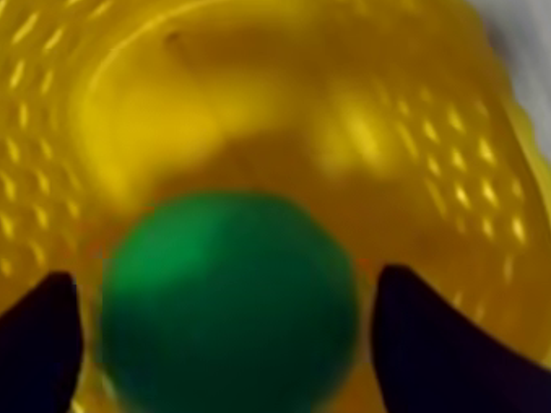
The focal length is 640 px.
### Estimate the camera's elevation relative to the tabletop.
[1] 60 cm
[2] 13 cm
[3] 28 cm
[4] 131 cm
3

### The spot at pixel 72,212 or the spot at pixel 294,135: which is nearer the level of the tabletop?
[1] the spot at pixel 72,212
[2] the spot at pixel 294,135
2

